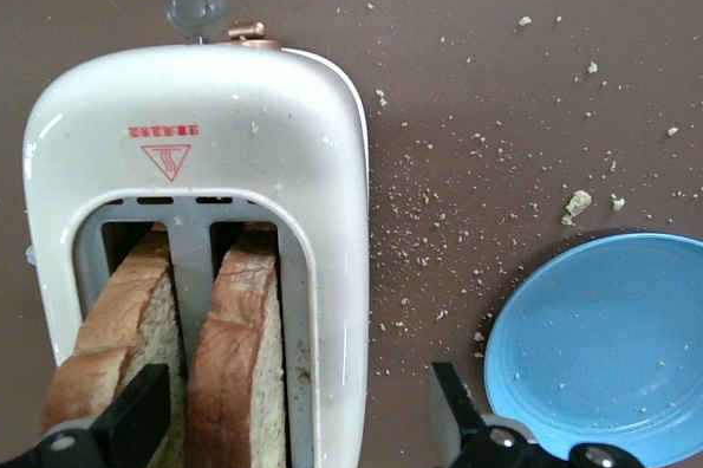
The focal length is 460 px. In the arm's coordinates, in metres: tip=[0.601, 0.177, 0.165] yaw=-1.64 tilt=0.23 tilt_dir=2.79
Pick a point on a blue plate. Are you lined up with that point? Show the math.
Blue plate: pixel (593, 358)
Where the gripper would land: (304, 353)
Offset right in the image ≈ 0.199 m
Offset up in the image ≈ -0.113 m
Image right, in the arm's axes = (cos(yaw), sin(yaw)) = (cos(-1.64), sin(-1.64)) = (-0.069, -0.998)
Image up, in the arm's axes = (-sin(yaw), cos(yaw)) = (0.998, -0.069)
Move = offset right · image right + offset up · image up = 0.199 · (-0.069, -0.998) + (-0.113) · (0.998, -0.069) = (-0.127, -0.191) m
Goal = tip + move = (0.601, 0.177) + (-0.127, -0.191) = (0.474, -0.014) m
Distance to move = √((-0.127)² + (-0.191)²) = 0.229 m
Lined up (within 0.02 m)? 0.229 ≥ 0.02, so no
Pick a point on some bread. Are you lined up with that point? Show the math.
Bread: pixel (236, 394)
Where the gripper would land: (304, 353)
Offset right in the image ≈ -0.015 m
Offset up in the image ≈ 0.015 m (as if seen from straight overhead; perspective puts the point's pixel below the landing spot)
Image right, in the arm's axes = (cos(yaw), sin(yaw)) = (cos(-1.64), sin(-1.64)) = (-0.069, -0.998)
Image up, in the arm's axes = (-sin(yaw), cos(yaw)) = (0.998, -0.069)
Move = offset right · image right + offset up · image up = -0.015 · (-0.069, -0.998) + 0.015 · (0.998, -0.069) = (0.016, 0.014) m
Goal = tip + move = (0.601, 0.177) + (0.016, 0.014) = (0.617, 0.191) m
Distance to move = √(0.016² + 0.014²) = 0.021 m
Lined up (within 0.02 m)? 0.021 ≥ 0.02, so no
